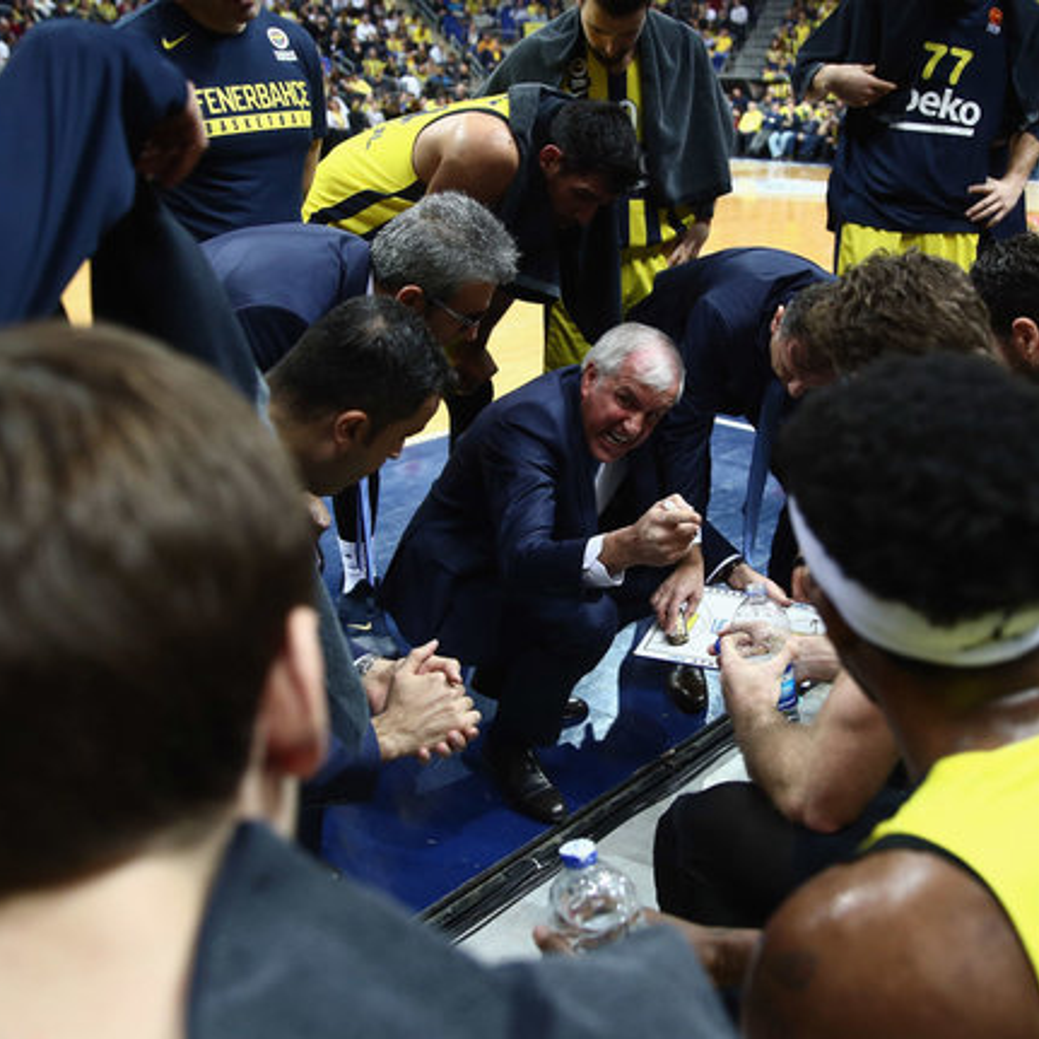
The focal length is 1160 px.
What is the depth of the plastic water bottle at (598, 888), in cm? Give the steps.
Edge pixels: (583, 837), (583, 952)
True size: about 21.9 cm
Apparent size = 952 - 837 = 115 px
Depth = focal length * true size / apparent size = 1160 * 21.9 / 115 = 220.9 cm
